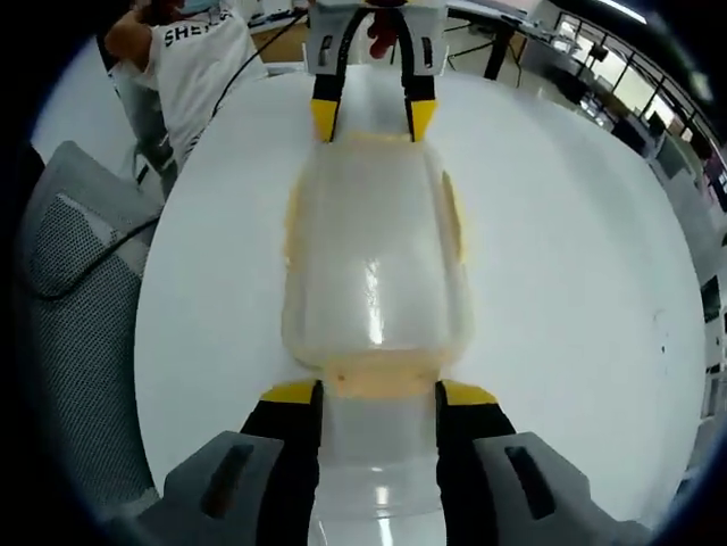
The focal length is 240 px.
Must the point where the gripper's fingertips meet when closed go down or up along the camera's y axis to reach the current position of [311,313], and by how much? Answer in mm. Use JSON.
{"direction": "up", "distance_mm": 34}

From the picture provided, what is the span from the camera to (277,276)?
15.0cm

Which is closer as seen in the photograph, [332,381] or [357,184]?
[332,381]

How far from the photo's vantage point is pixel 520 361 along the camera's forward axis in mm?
132

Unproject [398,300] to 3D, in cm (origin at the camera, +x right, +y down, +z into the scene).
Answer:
(1.5, 1.4, 14.3)

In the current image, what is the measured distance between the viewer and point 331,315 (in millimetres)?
139

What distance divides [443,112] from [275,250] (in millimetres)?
240

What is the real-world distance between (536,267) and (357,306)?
139 mm

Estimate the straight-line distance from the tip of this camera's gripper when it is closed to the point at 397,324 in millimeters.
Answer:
30

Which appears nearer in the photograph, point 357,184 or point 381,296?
point 381,296

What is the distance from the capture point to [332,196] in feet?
0.562

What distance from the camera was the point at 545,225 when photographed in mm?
171

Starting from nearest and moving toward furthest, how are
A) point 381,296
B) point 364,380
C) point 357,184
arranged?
point 364,380
point 381,296
point 357,184

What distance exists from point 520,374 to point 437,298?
0.259ft

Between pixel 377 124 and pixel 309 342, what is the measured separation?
0.690 ft

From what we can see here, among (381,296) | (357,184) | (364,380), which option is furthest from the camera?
(357,184)

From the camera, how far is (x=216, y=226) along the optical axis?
16.4 cm

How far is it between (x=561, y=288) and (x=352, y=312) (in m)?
0.164

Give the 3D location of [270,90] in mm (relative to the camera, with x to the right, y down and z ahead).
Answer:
(-150, -273, 251)

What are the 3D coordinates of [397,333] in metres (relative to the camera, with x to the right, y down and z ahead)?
(0.014, 0.033, 0.136)

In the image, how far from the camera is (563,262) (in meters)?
0.159

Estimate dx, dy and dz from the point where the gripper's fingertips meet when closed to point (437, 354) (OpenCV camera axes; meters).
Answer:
(0.027, -0.010, 0.005)

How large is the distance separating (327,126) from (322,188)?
54 millimetres

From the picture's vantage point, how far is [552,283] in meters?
0.152

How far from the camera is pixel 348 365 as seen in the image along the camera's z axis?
126 millimetres

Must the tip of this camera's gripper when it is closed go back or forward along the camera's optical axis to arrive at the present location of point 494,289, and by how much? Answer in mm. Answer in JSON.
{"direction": "forward", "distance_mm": 22}

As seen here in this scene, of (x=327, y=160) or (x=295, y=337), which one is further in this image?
(x=327, y=160)
